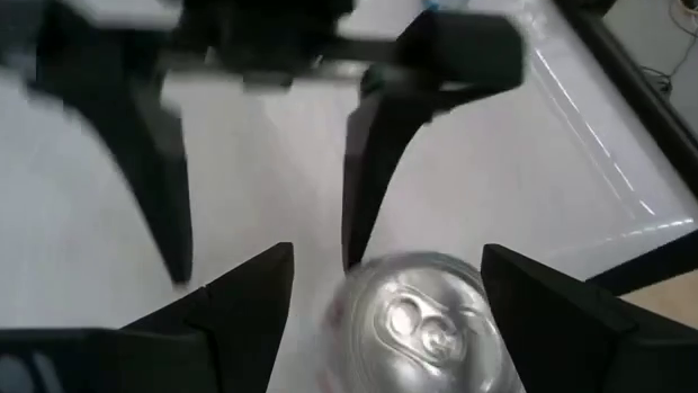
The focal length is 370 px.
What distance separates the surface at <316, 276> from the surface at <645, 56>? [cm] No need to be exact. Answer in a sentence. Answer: The actual distance between the surface at <316, 276> and the surface at <645, 56> is close to 234 cm.
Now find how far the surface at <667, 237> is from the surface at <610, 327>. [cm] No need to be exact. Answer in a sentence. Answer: A string stretched from the surface at <610, 327> to the surface at <667, 237> would measure 31 cm.
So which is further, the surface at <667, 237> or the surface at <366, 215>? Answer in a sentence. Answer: Between the surface at <667, 237> and the surface at <366, 215>, the object deeper in the scene is the surface at <667, 237>.
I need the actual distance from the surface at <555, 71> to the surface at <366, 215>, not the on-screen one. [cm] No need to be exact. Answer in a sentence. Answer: The estimated distance from the surface at <366, 215> to the surface at <555, 71> is 33 cm.
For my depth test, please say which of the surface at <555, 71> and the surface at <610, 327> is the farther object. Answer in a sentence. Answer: In terms of distance to the camera, between the surface at <555, 71> and the surface at <610, 327> the larger belongs to the surface at <555, 71>.
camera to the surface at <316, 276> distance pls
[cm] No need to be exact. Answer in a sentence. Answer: Judging by eye, the surface at <316, 276> is 24 cm from the camera.
